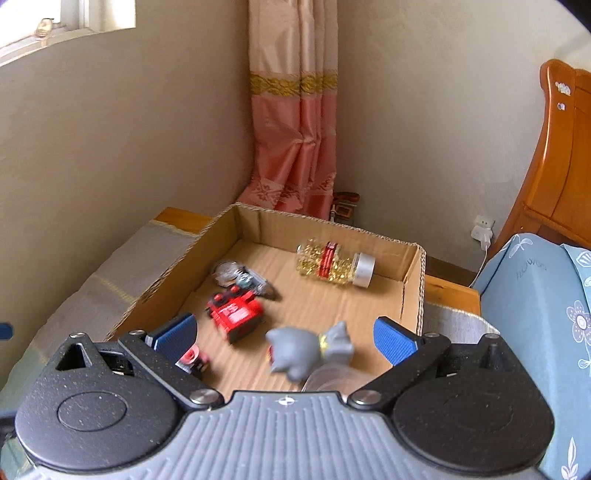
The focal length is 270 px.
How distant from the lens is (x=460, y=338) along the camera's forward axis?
0.28 meters

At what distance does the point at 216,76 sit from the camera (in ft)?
1.81

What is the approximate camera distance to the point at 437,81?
0.67 metres

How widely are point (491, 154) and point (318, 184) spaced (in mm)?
648

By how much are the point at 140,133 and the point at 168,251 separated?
0.808 ft

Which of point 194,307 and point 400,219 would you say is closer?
point 194,307

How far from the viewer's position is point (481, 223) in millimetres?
892

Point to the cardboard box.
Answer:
(413, 291)

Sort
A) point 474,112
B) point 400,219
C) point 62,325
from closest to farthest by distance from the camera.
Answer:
point 62,325 < point 474,112 < point 400,219

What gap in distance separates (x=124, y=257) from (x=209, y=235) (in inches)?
6.78

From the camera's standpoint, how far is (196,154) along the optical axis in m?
0.61

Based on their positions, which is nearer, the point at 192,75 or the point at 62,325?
the point at 62,325

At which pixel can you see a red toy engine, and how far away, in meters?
[236,314], 0.260 meters

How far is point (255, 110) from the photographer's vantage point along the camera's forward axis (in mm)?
681

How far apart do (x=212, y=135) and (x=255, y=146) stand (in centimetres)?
20.3

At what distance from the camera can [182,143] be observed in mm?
551

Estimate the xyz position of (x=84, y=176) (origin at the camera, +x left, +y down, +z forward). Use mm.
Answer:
(331, -128, 353)

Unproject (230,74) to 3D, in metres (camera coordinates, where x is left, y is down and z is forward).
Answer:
(0.142, -0.463, 0.594)

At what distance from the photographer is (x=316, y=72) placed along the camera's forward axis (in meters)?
0.57
